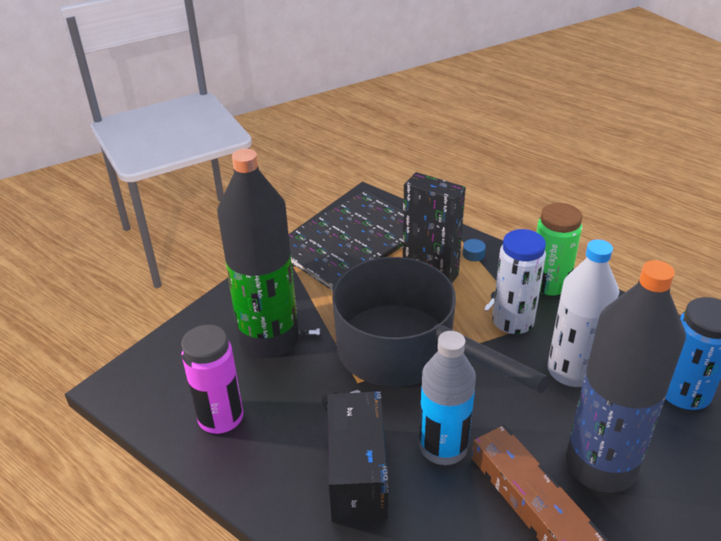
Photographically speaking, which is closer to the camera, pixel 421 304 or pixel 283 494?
pixel 283 494

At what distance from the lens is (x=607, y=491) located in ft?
3.02

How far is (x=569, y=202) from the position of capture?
9.808 ft

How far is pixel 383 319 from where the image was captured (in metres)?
1.16

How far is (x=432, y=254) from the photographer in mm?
1189

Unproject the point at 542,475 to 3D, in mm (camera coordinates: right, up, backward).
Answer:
(213, -239, -900)

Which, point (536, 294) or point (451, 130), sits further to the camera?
point (451, 130)

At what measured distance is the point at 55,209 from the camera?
302.8 centimetres

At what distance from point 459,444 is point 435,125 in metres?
2.69

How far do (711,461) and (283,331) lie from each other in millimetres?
579

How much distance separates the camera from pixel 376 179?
3144 mm

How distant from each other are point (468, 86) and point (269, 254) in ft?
9.77

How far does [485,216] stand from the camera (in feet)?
9.62

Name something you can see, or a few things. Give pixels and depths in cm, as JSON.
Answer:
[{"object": "bottle", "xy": [258, 260], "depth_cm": 99.1}, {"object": "jar", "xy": [518, 281], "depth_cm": 106.1}]

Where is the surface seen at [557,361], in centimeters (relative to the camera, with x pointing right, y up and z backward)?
(26.7, -12.3, -104.3)

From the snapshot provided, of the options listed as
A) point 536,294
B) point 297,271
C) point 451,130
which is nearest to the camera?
point 536,294

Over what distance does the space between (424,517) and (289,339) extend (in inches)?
12.96

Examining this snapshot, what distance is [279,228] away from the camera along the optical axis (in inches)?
38.60
